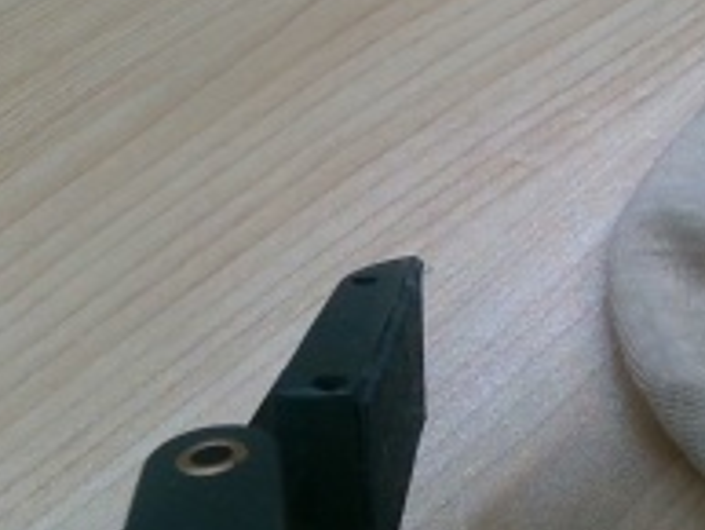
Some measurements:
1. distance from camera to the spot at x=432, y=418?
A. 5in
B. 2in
A
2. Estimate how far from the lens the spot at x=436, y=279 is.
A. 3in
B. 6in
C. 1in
B
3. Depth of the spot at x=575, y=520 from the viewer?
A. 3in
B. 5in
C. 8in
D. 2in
B
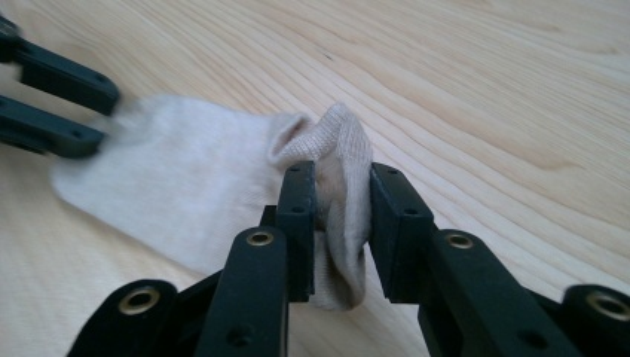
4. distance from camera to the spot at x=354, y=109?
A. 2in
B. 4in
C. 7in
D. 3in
C
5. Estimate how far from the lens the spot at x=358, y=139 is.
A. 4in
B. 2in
A
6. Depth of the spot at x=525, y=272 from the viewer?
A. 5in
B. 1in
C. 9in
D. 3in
A
